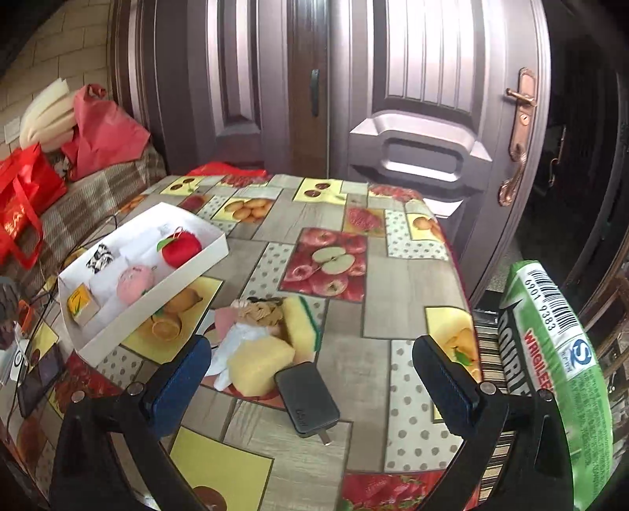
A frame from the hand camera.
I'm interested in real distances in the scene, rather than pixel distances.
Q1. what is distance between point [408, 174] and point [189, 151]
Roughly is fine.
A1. 89 cm

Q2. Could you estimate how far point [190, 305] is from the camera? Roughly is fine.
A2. 31 cm

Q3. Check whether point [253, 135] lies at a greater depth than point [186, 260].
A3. yes

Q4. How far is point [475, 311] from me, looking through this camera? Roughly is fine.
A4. 114 cm

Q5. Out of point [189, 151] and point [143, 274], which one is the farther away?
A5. point [189, 151]

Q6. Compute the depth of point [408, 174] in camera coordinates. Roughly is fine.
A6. 76 cm

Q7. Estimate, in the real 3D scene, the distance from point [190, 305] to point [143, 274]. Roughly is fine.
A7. 9 cm

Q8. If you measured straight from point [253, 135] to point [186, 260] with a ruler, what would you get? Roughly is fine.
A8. 68 cm

